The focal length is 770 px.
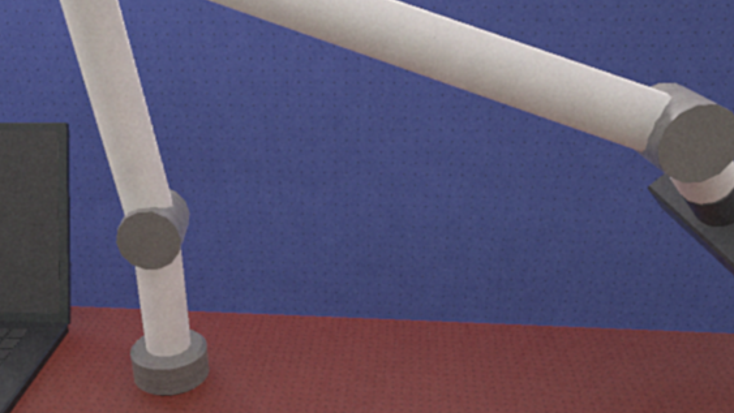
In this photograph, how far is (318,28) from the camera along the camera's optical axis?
529 mm

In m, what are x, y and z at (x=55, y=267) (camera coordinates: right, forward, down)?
(-0.317, 0.761, 0.062)

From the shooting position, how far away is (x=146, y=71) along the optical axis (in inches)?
42.71

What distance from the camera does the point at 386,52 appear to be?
0.53 m

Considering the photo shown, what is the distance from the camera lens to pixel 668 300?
1176 mm

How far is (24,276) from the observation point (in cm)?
76.1

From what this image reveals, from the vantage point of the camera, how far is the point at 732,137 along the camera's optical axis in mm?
508

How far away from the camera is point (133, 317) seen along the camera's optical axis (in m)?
0.80

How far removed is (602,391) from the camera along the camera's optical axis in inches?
27.16

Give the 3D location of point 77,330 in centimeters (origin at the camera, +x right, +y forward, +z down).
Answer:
(-29.9, 77.1, 12.8)

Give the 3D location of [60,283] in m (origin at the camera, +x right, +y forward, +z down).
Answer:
(-0.312, 0.761, 0.078)

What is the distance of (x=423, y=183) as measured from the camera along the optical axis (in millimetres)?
1127
